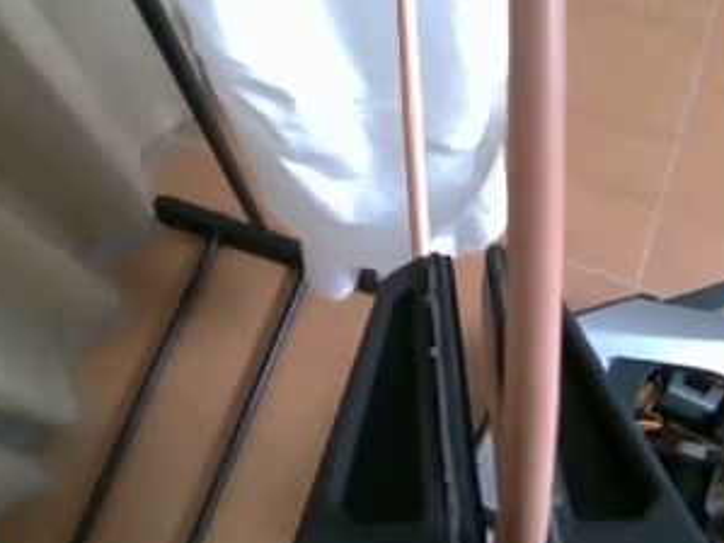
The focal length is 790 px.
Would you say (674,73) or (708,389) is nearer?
(708,389)

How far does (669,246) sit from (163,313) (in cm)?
84.7

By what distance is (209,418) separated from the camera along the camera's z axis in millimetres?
1235

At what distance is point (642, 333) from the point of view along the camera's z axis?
96.1cm

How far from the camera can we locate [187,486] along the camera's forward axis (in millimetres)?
1201

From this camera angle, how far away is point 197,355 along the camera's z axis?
1272 millimetres

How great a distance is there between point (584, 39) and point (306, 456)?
0.895m

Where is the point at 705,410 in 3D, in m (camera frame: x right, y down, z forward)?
(0.464, 0.188, 1.023)

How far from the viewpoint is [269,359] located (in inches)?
49.23

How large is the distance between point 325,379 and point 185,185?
1.407ft

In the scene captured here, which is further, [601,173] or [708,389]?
[601,173]

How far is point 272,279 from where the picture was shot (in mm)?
1309

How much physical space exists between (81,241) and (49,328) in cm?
14.2

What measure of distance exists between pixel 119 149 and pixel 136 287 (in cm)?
24.9

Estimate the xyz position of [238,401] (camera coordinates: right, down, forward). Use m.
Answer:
(-0.193, 0.206, 1.241)

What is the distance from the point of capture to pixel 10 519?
1.203 m

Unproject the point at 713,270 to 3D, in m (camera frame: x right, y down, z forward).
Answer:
(0.582, -0.002, 1.269)

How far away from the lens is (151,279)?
1.323 meters

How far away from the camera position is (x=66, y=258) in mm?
1123

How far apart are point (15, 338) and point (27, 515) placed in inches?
11.98

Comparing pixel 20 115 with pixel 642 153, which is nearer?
pixel 20 115
